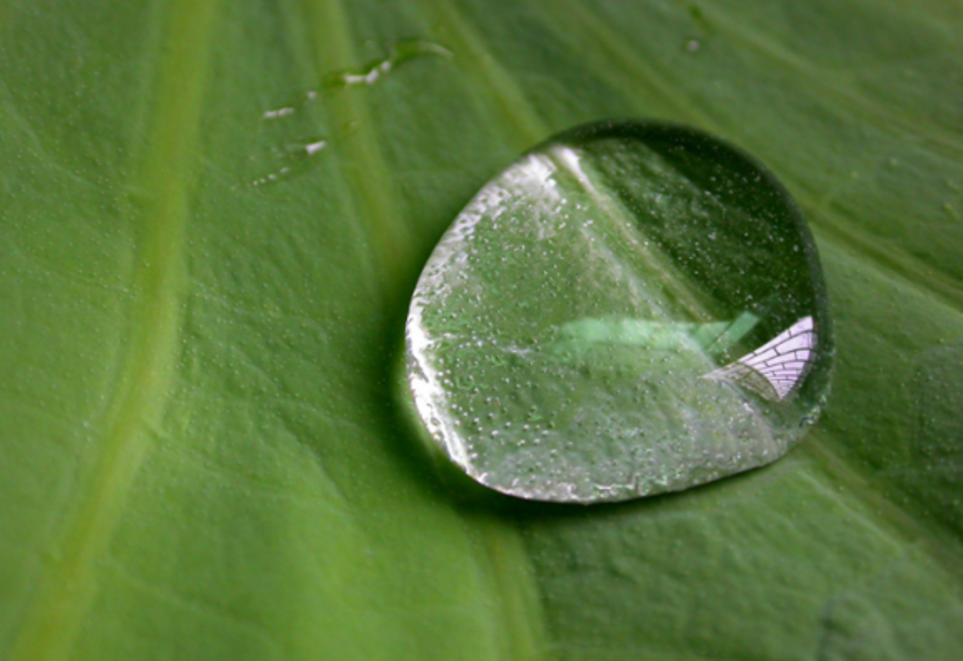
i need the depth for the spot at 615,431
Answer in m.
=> About 0.032 m.
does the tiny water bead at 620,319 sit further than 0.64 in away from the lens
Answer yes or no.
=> Yes.
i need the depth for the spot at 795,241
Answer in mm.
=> About 35 mm.
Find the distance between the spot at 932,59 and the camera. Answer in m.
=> About 0.039 m.
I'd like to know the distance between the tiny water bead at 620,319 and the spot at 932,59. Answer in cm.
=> About 1.4 cm.
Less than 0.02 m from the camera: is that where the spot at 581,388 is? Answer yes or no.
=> No.
